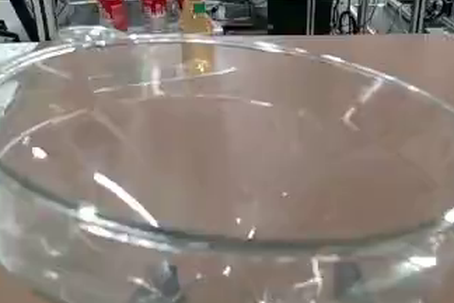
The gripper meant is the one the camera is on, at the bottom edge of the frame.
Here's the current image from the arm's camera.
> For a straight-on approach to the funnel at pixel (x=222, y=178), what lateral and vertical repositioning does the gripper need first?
left: 1.6 cm; up: 2.3 cm
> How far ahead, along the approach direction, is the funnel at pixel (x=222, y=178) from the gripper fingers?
around 4.3 cm
